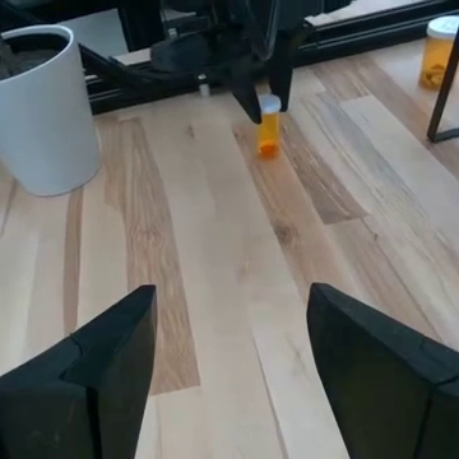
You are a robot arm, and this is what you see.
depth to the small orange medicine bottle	16.8 inches
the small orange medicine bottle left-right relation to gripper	Right
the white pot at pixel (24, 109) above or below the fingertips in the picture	Above
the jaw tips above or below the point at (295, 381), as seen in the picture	Above
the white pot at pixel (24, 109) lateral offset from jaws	Left: 6.5 inches
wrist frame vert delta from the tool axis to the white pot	Up: 1.1 inches
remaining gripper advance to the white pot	11.5 inches
